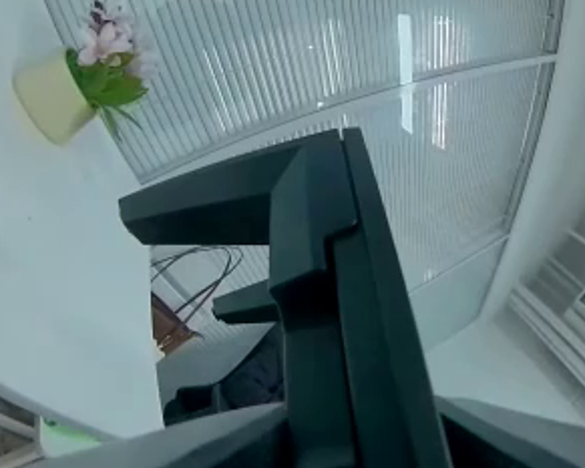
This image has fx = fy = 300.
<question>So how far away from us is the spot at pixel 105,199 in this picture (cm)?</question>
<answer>51.1</answer>
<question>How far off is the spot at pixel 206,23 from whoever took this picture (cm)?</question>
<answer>60.2</answer>
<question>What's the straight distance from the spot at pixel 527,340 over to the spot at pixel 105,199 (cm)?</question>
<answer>315.2</answer>
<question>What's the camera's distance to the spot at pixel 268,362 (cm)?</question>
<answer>103.0</answer>
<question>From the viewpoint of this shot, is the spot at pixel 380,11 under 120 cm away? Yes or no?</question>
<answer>yes</answer>
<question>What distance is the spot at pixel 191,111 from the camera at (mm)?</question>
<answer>712</answer>
